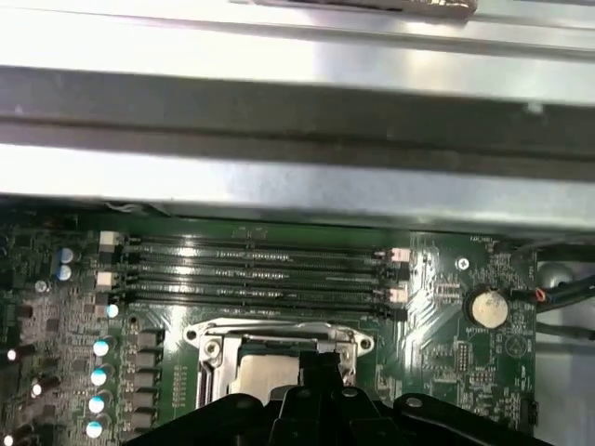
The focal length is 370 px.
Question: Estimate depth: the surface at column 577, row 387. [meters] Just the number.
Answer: 0.217

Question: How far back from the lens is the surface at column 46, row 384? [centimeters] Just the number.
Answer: 18.7

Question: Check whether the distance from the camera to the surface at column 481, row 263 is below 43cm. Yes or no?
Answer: yes

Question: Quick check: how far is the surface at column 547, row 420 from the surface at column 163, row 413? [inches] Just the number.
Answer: 8.6

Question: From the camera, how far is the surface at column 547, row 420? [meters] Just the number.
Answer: 0.215

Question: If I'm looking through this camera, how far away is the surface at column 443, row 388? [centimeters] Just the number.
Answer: 20.0

